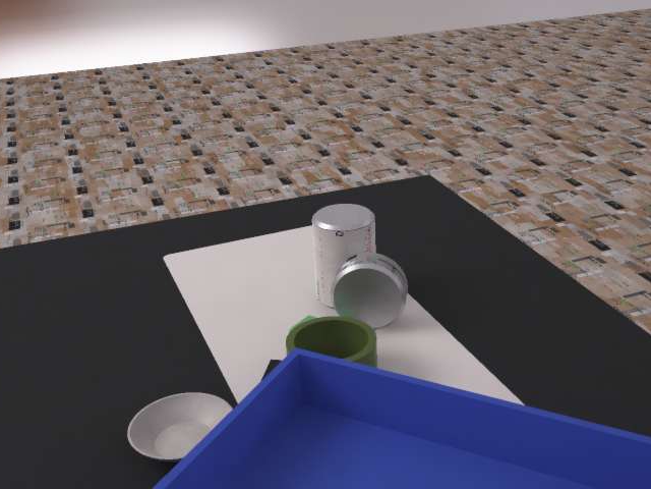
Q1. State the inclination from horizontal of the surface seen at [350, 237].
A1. Roughly 90°.

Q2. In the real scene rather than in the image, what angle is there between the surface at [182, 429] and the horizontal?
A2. Roughly 0°.

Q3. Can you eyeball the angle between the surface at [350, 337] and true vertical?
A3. Roughly 0°.

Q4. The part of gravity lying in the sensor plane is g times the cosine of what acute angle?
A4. Roughly 25°.

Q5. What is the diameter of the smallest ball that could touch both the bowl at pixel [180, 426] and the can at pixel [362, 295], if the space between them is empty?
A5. Roughly 190 millimeters.

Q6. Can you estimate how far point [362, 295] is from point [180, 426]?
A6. Roughly 248 millimeters.

